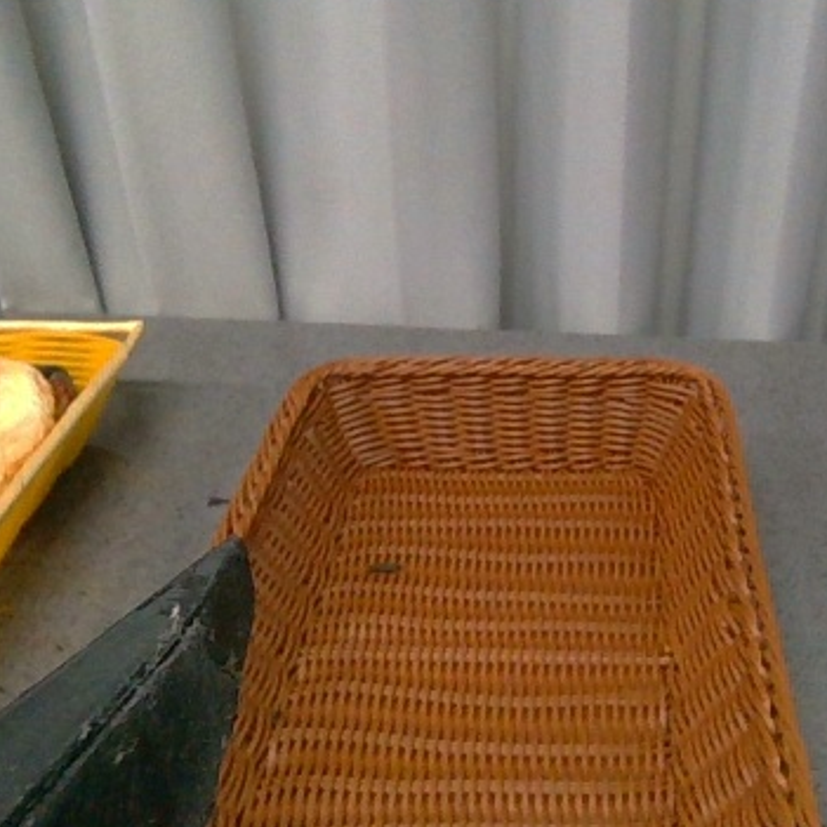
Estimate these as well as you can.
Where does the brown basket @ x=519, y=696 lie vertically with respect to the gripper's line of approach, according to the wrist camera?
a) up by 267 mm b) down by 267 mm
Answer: b)
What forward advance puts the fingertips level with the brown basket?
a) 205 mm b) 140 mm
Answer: a)
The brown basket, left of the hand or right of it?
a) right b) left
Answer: b)
